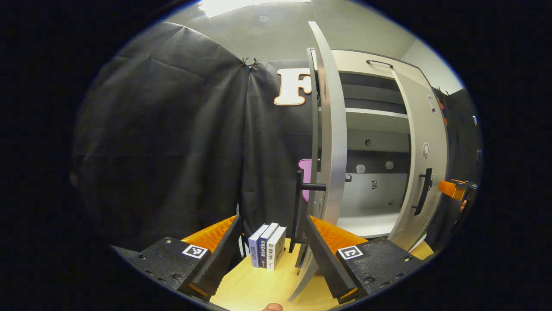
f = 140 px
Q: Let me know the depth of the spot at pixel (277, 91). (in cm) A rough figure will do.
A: I'd say 75 cm.
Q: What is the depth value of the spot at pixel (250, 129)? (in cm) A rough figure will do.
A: Approximately 75 cm.
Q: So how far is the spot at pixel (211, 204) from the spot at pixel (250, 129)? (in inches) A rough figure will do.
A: ~19 in
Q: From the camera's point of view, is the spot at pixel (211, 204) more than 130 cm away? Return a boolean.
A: false
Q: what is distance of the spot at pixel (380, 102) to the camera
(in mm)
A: Close to 511 mm.
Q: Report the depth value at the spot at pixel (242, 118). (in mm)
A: 730 mm or so.
